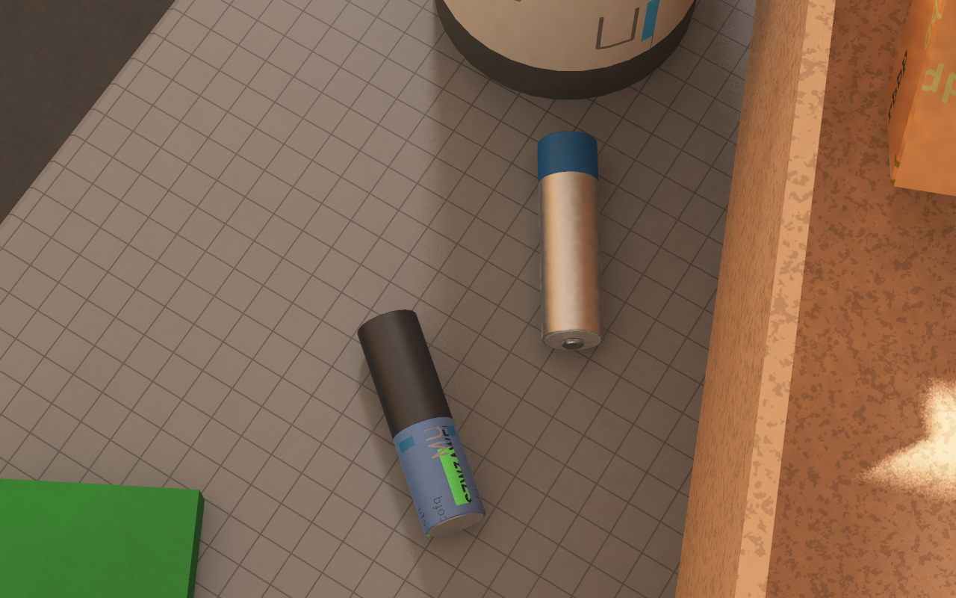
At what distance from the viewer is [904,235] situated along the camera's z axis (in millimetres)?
426

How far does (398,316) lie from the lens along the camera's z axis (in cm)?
40.7

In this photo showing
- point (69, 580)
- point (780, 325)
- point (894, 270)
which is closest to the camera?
point (780, 325)

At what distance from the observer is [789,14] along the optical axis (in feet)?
1.143

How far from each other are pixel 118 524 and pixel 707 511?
0.131m

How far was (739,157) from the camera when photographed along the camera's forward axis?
1.379 ft

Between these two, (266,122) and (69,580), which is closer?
(69,580)

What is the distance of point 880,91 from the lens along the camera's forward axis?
44.0 cm

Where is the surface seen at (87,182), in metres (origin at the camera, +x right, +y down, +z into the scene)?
(-0.094, -0.028, 0.434)

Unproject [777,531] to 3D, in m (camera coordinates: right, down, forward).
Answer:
(0.066, 0.052, 0.400)

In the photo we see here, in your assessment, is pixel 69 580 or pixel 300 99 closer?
pixel 69 580

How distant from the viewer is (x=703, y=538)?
1.151 feet

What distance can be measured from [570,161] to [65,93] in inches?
39.52

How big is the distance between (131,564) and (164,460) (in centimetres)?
2.8

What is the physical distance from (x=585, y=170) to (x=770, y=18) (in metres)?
0.056

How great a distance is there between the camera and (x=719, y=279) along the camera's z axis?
0.421 m

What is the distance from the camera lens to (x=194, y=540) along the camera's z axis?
395 mm
